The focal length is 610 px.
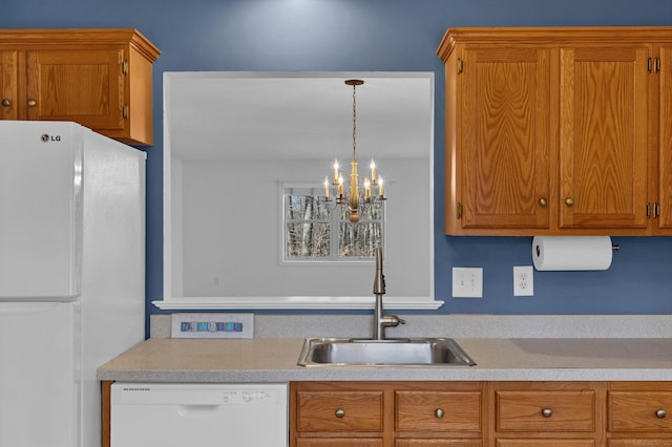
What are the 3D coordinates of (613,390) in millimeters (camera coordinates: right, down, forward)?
(900, 542, 1972)

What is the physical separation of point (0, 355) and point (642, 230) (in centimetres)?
220

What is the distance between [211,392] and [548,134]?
150cm

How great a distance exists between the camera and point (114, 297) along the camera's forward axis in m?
2.16

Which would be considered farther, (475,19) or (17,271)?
(475,19)

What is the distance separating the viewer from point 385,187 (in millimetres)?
7250

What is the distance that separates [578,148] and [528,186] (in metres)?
0.23

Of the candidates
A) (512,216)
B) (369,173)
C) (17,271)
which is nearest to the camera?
(17,271)

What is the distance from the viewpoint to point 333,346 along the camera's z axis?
8.02ft

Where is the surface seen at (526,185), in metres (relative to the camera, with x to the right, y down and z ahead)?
(0.71, -0.14, 2.25)

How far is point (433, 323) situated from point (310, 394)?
2.47 feet

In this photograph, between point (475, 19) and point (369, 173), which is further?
point (369, 173)

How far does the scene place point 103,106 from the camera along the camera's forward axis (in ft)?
7.48

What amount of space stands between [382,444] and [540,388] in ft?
1.78

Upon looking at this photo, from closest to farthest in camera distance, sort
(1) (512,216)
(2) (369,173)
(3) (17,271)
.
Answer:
(3) (17,271)
(1) (512,216)
(2) (369,173)

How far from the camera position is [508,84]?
2262 millimetres

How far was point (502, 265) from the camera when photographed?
8.45 ft

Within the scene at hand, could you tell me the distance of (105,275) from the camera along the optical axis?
2057 millimetres

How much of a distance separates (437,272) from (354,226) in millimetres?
4764

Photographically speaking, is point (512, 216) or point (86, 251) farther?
point (512, 216)

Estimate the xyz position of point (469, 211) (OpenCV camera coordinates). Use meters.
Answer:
(0.50, -0.04, 2.26)

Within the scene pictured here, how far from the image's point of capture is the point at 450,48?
2.35 m

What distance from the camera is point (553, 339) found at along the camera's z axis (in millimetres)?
2508
